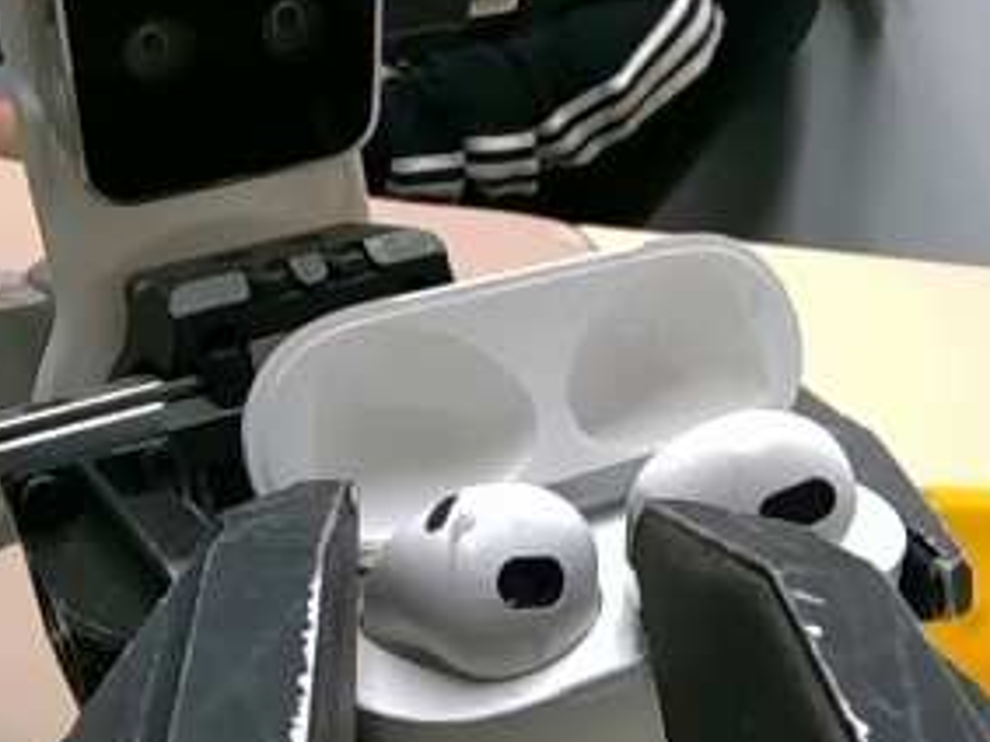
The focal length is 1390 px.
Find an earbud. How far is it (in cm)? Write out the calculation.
Location: (484, 568)
Edges: (481, 484), (481, 680)
Span in pixels = 680 − 484 = 196 px
True span ≈ 1.5 cm
Depth = focal length × true span ÷ span in pixels = 1390 × 1.5 ÷ 196 = 10.6 cm
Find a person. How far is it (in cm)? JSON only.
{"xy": [603, 33], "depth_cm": 95.8}
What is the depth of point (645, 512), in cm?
11.0
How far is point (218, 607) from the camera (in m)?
0.076
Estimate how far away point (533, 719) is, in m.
0.106
